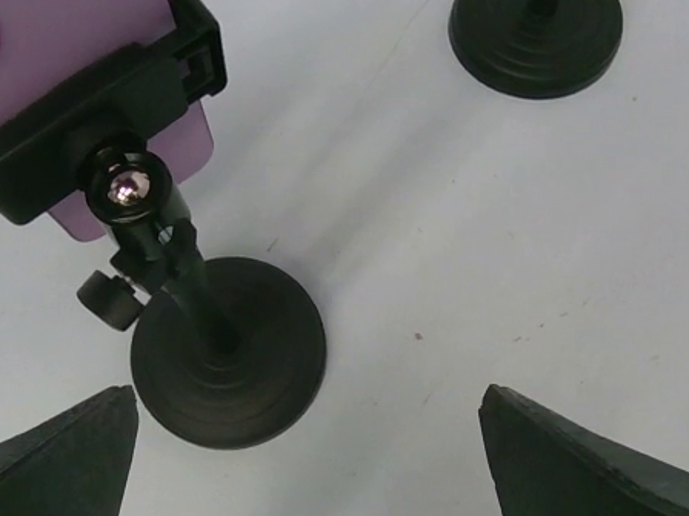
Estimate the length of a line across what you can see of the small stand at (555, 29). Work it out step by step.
Actual size ≈ 11.1 cm
Edges: (449, 29), (622, 29)
Size in pixels = 622 − 449 = 173 px
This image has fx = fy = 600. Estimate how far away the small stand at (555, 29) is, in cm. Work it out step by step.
Distance from the camera = focal length × actual size ÷ size in pixels = 600 × 11.1 ÷ 173 = 38.5 cm
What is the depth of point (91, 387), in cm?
35.2
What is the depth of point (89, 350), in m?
0.359
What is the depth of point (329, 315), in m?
0.356
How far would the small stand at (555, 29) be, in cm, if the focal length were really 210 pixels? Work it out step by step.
Distance from the camera = focal length × actual size ÷ size in pixels = 210 × 11.1 ÷ 173 = 13.5 cm
